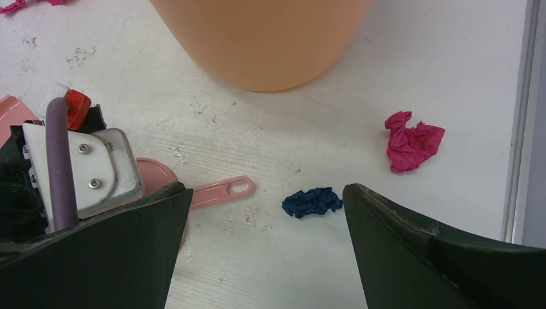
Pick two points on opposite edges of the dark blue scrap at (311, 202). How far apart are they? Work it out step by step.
True span ≈ 2.5 cm
Edges: (310, 190), (313, 213)
Span in the image = sqrt((313 - 310)^2 + (213 - 190)^2) = 23 px
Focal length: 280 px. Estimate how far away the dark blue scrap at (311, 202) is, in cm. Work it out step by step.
Depth = focal length * true span / span in the image = 280 * 2.5 / 23 = 30.4 cm
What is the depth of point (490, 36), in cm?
33.3
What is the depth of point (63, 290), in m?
0.061
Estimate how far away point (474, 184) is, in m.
0.297
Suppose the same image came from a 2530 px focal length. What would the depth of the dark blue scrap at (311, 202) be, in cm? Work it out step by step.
Depth = focal length * true span / span in the image = 2530 * 2.5 / 23 = 275.0 cm
